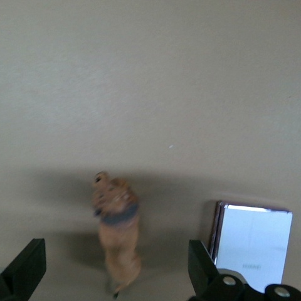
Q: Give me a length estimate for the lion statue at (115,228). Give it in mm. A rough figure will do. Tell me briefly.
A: It comes to about 93 millimetres.
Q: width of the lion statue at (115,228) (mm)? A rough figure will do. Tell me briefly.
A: It measures about 32 millimetres.
